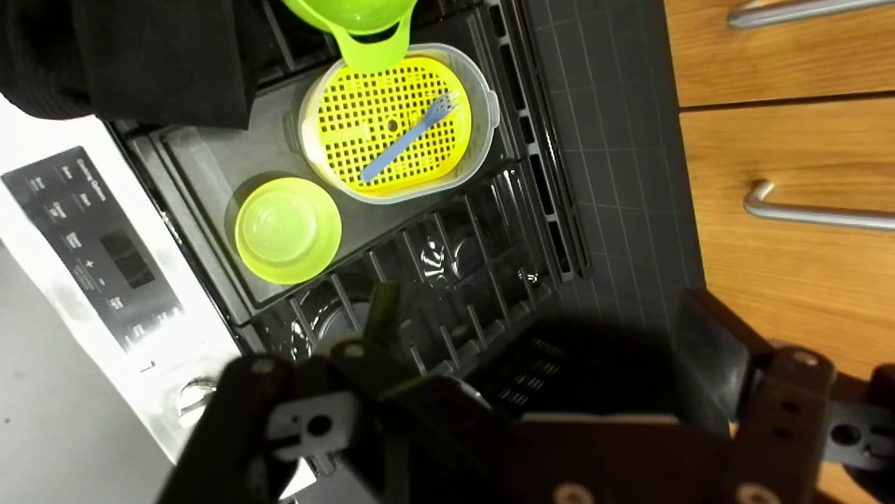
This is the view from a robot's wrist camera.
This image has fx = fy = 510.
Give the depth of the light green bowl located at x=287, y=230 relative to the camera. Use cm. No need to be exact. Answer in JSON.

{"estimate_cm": 61}

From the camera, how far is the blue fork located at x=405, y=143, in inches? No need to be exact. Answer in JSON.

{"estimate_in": 26}

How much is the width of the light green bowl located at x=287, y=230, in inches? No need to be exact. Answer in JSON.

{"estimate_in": 5}

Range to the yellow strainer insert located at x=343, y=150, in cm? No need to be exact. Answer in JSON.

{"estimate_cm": 61}

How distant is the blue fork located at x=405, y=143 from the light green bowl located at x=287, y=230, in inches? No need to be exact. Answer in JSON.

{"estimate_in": 7}

